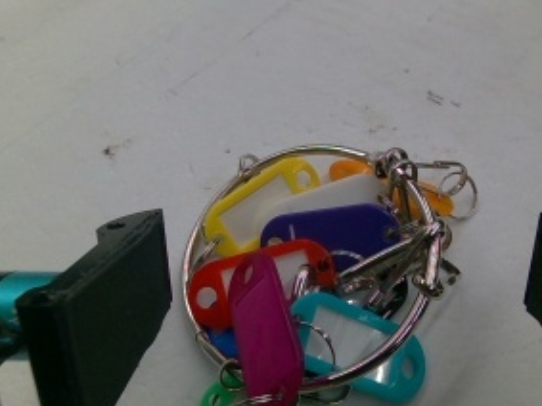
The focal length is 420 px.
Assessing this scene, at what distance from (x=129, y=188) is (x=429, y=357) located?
128 mm

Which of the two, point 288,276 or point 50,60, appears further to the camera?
point 50,60

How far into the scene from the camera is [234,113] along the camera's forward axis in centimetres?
18.8

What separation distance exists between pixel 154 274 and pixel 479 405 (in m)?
0.10

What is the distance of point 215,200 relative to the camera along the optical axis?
15.1 cm

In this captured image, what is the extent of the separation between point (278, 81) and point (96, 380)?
157 mm

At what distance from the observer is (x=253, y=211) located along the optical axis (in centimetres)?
14.7

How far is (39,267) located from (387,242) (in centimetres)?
12.4

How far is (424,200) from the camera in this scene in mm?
121

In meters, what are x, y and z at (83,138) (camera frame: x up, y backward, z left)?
(0.028, -0.189, 0.082)

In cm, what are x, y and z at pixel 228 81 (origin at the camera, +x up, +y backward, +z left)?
(5.8, -20.0, 1.9)

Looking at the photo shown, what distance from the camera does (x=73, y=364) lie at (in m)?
0.06

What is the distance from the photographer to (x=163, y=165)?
176 mm

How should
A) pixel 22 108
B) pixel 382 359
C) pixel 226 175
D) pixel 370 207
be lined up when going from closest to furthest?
pixel 382 359 → pixel 370 207 → pixel 226 175 → pixel 22 108

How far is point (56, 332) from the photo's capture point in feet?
0.21

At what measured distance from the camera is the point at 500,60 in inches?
7.50

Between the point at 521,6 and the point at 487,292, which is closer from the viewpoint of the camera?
the point at 487,292
